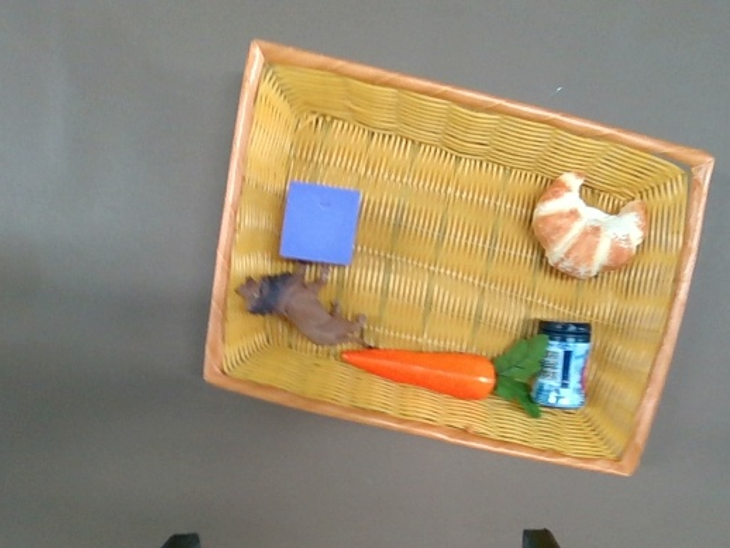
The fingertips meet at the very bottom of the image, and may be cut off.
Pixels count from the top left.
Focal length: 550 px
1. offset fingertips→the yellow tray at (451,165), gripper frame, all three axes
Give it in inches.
Right 2 in, then up 7 in, then forward 14 in
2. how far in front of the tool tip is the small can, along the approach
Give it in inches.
13 in
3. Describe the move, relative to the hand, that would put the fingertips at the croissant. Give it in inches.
Right 7 in, then up 4 in, then forward 13 in
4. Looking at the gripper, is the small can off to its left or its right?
Right
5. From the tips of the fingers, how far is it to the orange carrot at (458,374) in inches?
13 in
